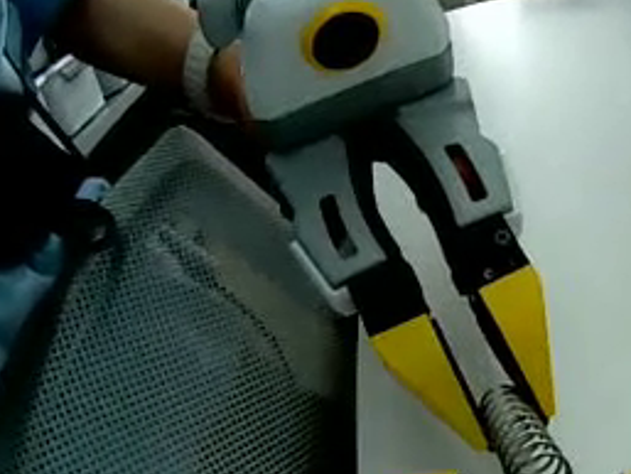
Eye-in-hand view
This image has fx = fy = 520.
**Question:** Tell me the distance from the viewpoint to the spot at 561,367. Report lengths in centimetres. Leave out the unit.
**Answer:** 22.8

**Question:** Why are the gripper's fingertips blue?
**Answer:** They aren't blue; the fingertips are yellow.

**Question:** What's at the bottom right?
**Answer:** It's a coiled metal spring.

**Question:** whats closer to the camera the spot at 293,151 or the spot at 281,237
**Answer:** spot at 293,151

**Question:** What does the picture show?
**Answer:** A grey and black gripper with yellow fingertips holds a metal spring over a white surface, next to a dark mesh container.

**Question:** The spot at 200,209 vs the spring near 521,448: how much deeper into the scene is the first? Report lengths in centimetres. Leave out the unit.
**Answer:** 19.0

